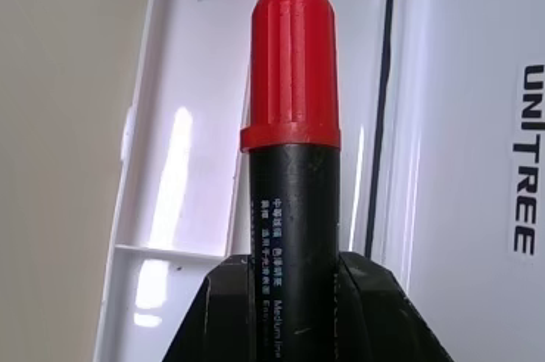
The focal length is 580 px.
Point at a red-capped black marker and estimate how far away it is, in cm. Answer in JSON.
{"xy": [290, 139], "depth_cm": 11.1}
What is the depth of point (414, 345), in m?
0.09
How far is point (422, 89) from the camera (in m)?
0.20
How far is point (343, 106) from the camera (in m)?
0.21
